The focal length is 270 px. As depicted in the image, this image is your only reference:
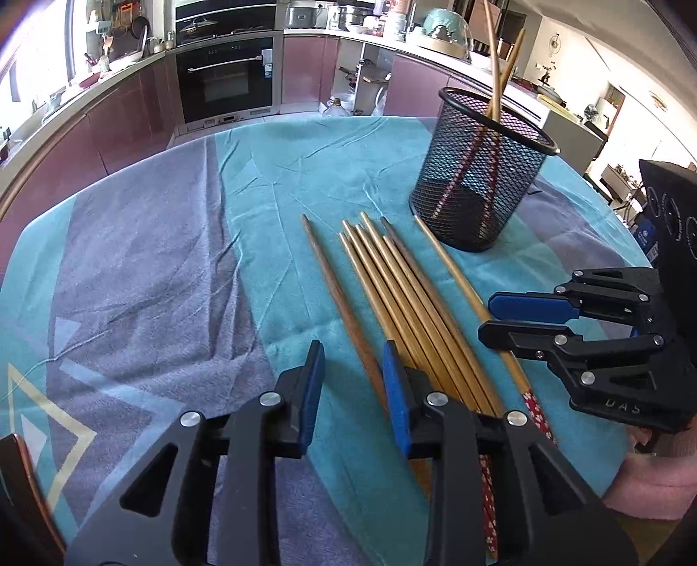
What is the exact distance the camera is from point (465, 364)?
0.117 m

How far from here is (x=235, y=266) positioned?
134 millimetres

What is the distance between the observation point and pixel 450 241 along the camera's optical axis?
0.162 meters

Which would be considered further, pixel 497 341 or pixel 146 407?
pixel 497 341

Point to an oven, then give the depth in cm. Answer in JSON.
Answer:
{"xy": [225, 79], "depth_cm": 140.5}

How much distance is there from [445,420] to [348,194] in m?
0.157

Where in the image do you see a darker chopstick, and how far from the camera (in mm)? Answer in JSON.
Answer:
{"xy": [336, 296], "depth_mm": 132}

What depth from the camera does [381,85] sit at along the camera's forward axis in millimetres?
1267

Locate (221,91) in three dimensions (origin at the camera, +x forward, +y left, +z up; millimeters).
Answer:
(1480, 994, 1453)

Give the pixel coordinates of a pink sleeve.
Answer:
(649, 483)

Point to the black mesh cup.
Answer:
[475, 183]

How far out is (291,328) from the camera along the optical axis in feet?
0.394

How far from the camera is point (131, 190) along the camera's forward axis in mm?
151

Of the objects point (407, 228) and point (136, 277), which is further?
point (407, 228)

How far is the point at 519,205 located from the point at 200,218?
0.871 feet

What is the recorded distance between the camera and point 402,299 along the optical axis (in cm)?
13.6

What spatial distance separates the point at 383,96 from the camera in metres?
1.279

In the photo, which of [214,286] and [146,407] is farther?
[214,286]

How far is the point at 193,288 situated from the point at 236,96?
7.246 ft

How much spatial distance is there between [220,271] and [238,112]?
223.1 centimetres

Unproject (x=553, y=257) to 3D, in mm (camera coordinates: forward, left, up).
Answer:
(175, -167, 20)
